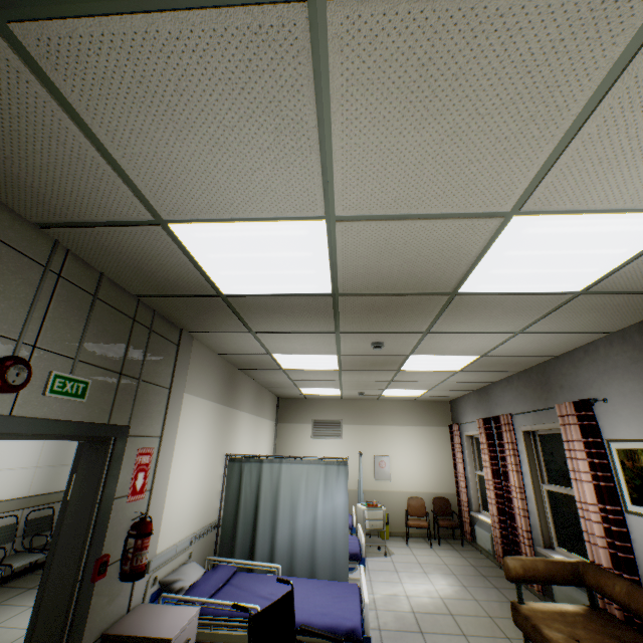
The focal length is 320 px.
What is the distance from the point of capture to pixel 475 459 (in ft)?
24.8

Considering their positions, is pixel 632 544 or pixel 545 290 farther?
pixel 632 544

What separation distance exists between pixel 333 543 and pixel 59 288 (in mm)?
4365

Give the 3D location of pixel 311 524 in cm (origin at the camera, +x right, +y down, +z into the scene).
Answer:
(-13, 283, 447)

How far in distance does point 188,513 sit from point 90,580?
5.19 feet

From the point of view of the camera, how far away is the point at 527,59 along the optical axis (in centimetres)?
106

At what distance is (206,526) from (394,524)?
554 cm

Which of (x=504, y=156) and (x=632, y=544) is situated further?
(x=632, y=544)

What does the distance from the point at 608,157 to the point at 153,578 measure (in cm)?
471

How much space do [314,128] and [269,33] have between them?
1.15 ft

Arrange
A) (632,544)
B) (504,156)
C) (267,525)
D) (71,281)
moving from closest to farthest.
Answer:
(504,156), (71,281), (632,544), (267,525)

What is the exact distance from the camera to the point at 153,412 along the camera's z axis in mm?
3174

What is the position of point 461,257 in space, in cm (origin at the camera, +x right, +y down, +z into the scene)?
(95, -43, 218)

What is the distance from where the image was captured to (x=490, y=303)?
287cm

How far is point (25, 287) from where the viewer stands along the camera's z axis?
6.25 ft

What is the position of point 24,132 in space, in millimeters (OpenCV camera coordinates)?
(-1261, -804, 1365)

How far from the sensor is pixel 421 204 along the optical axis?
5.62 ft

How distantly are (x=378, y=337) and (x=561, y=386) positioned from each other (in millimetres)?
2706

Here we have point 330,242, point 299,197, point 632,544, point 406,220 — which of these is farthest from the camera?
point 632,544

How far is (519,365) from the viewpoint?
4941 mm

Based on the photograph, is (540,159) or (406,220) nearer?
(540,159)

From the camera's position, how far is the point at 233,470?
15.6 feet

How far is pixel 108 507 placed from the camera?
254cm
